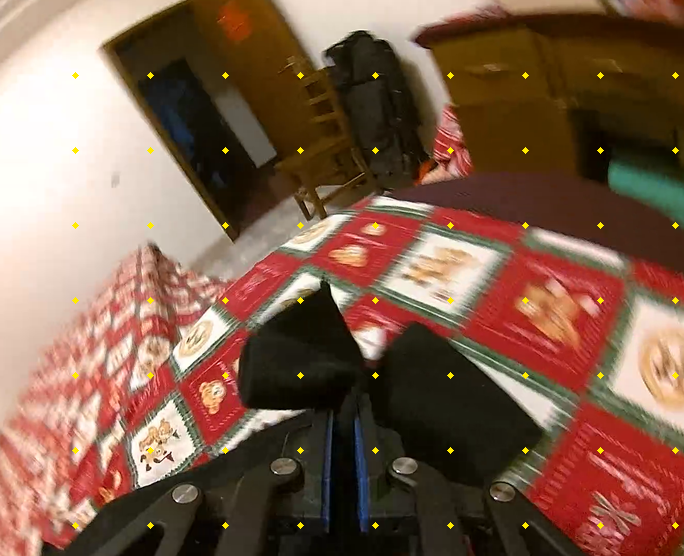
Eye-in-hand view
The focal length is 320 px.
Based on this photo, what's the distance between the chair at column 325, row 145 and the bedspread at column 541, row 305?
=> That's roughly 173.6 cm.
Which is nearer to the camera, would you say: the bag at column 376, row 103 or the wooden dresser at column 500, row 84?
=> The wooden dresser is nearer the lens.
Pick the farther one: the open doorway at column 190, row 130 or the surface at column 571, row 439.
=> That would be the open doorway at column 190, row 130.
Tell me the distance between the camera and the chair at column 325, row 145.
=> Around 172.4 cm.
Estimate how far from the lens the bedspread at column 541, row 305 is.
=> It's 19.1 cm away.
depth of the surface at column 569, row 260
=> Around 20.5 cm.
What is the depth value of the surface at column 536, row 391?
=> Approximately 15.1 cm.
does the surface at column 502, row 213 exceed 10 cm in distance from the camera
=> Yes.
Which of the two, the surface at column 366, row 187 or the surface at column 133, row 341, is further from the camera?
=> The surface at column 366, row 187, it's more distant.
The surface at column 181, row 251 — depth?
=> Maybe 224.3 cm.
